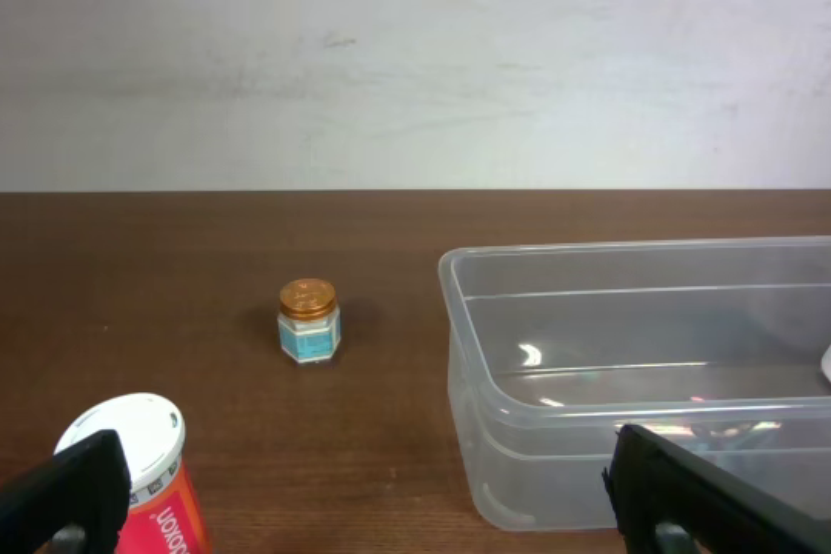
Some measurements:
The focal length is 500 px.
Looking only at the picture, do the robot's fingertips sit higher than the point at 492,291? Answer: No.
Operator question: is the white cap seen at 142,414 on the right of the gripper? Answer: no
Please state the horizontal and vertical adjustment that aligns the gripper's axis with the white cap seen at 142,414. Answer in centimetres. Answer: The gripper should go 7.5 centimetres left and 3.9 centimetres down.
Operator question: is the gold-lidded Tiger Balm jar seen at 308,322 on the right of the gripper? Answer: no
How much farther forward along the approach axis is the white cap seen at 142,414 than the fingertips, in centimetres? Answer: Roughly 5.5 centimetres ahead of the tips.
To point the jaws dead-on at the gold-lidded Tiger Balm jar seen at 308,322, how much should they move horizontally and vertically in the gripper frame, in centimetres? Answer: Shift 4.4 centimetres left and 10.4 centimetres down.
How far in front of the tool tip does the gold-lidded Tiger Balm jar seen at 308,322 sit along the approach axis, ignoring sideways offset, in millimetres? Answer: Something like 221 millimetres.
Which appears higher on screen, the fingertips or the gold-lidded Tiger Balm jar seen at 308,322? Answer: The gold-lidded Tiger Balm jar seen at 308,322 is higher in the image.
